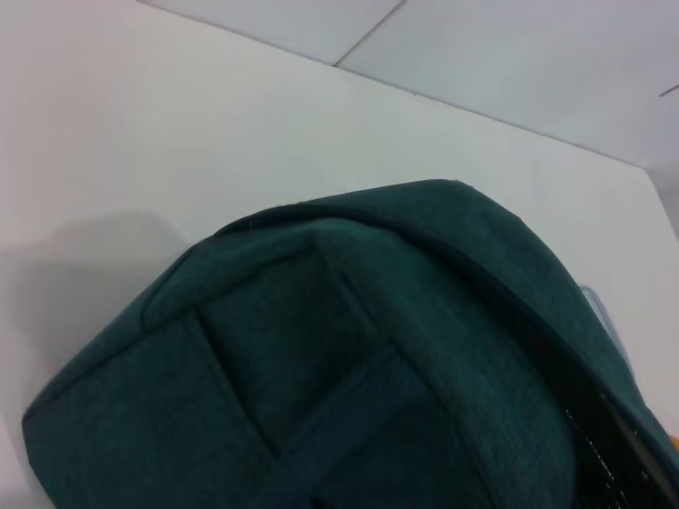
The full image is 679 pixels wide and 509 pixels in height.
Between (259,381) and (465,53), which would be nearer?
(259,381)

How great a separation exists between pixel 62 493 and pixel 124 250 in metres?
0.115

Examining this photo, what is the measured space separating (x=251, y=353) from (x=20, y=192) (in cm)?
15.2

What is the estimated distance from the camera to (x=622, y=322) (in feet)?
2.160

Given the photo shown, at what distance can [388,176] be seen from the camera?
1.590 ft

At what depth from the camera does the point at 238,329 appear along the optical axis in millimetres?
209

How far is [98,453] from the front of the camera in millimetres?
232

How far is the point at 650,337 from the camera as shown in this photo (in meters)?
0.692

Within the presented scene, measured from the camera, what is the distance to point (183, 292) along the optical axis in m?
0.216

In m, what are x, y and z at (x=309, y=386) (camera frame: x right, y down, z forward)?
(-0.007, 0.039, 0.197)

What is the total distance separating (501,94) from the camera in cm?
60.4

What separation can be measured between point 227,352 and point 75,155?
160 millimetres

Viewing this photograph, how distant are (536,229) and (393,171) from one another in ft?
0.635

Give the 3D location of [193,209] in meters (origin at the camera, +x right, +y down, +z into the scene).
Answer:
(-0.075, -0.026, 0.349)

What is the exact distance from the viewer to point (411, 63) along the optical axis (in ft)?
1.704

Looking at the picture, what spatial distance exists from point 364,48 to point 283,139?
0.117m

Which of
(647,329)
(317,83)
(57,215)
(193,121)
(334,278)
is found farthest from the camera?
(647,329)

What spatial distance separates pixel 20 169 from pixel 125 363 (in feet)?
0.405

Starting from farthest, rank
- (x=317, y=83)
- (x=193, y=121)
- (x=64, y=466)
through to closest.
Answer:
(x=317, y=83) → (x=193, y=121) → (x=64, y=466)

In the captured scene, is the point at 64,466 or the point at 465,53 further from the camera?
the point at 465,53

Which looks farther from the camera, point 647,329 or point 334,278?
point 647,329

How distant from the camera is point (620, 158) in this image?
2.721ft

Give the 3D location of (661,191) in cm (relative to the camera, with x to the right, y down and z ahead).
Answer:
(49.5, -10.0, 98.4)
